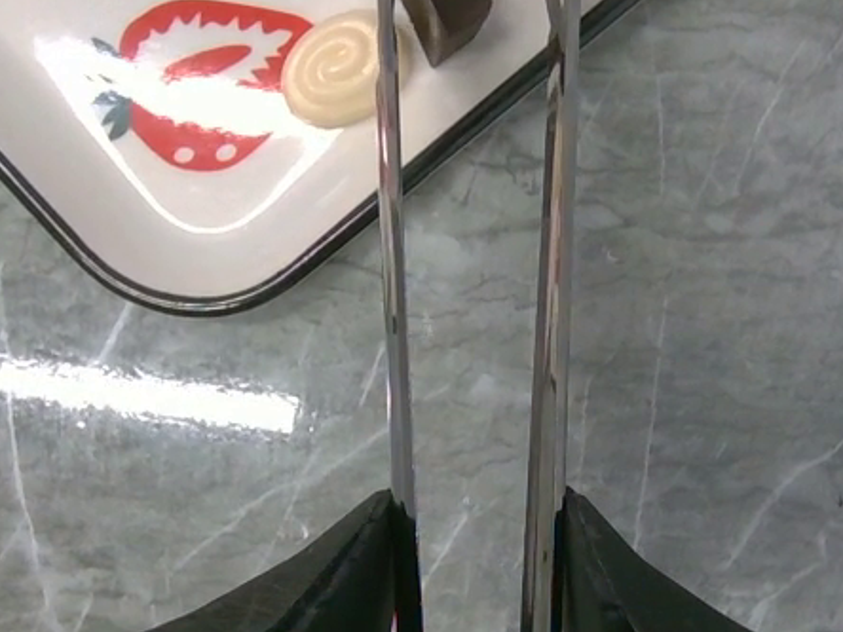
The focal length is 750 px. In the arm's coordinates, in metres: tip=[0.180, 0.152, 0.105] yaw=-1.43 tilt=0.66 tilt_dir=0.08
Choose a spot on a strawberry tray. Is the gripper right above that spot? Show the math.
Strawberry tray: at (124, 99)
Going straight down, the gripper lands at: (478, 409)
Error right in the picture ≈ -0.101 m
Error up in the picture ≈ 0.094 m
Picture right, in the arm's axes = (cos(yaw), sin(yaw)) = (cos(-1.43), sin(-1.43)) = (0.140, -0.990)
Picture up, in the arm's axes = (-sin(yaw), cos(yaw)) = (0.990, 0.140)
Move = error right × picture right + error up × picture up = -0.101 × (0.140, -0.990) + 0.094 × (0.990, 0.140) = (0.079, 0.113) m
Goal = tip + move = (0.180, 0.152) + (0.079, 0.113) = (0.259, 0.265) m
Distance to move = √(0.079² + 0.113²) = 0.138 m
Lined up (within 0.02 m)? 0.138 ≥ 0.02, so no
